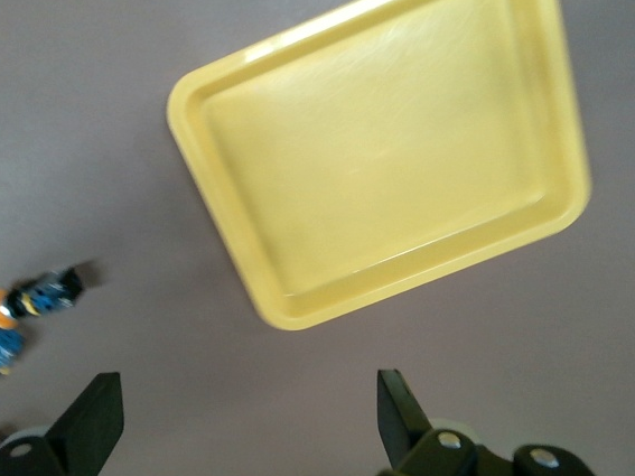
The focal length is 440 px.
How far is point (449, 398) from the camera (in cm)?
50.3
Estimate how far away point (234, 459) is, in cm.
52.3
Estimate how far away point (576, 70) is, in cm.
39.2
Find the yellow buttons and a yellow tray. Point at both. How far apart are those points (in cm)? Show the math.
Yellow buttons: at (31, 298), depth: about 41.4 cm
Yellow tray: at (389, 152), depth: about 41.2 cm
Gap in the image plane: about 37.0 cm
Depth gap = 41.4 - 41.2 = 0.2 cm
Straight-line distance = sqrt(gap in the image plane^2 + depth gap^2) = sqrt(37.0^2 + 0.2^2) = 37.0 cm
